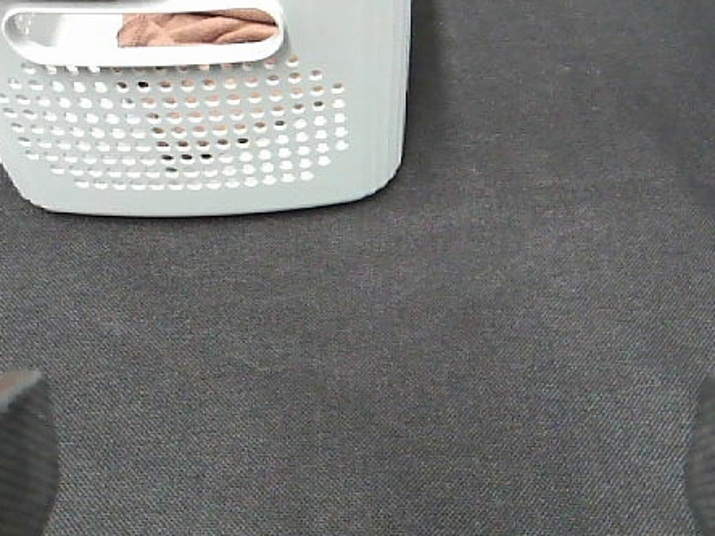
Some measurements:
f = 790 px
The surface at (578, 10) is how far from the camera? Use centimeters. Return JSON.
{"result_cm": 56}

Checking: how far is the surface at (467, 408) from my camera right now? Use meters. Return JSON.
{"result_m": 0.38}

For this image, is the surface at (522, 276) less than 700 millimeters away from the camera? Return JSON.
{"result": true}

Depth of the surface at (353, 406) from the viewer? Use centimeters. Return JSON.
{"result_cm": 38}

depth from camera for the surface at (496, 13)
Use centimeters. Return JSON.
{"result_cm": 56}

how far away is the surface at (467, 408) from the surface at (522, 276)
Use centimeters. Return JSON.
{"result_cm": 8}

